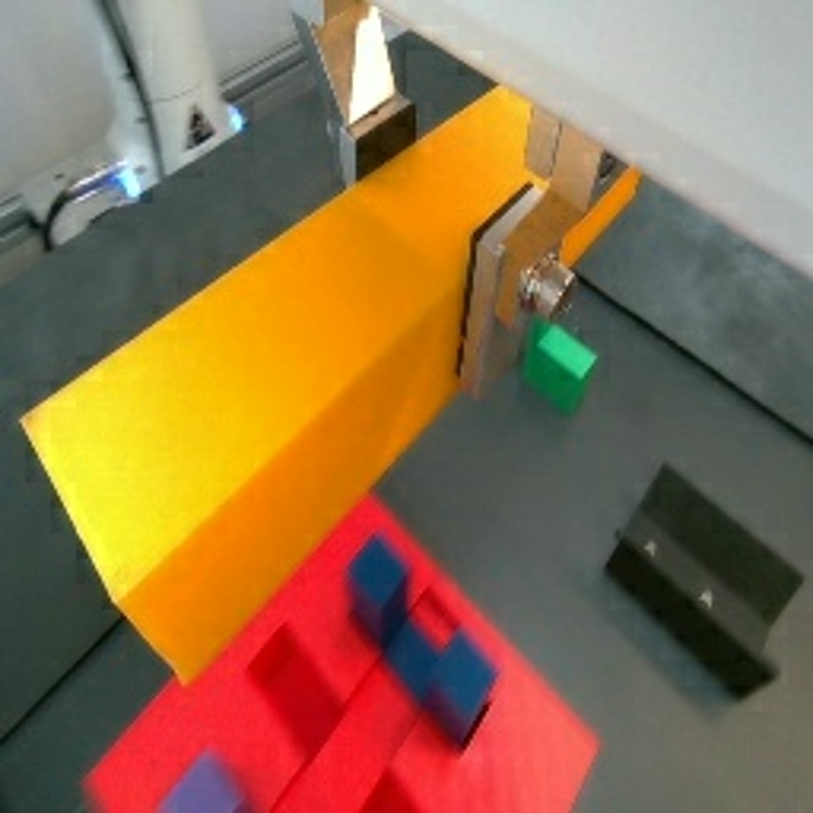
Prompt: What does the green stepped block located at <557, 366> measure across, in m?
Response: Approx. 0.064 meters.

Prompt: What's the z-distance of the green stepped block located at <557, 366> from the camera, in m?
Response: Approx. 0.486 meters.

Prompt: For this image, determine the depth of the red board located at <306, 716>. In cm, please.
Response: Approx. 36.2 centimeters.

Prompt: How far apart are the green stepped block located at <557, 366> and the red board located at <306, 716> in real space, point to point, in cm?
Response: Approx. 32.4 centimeters.

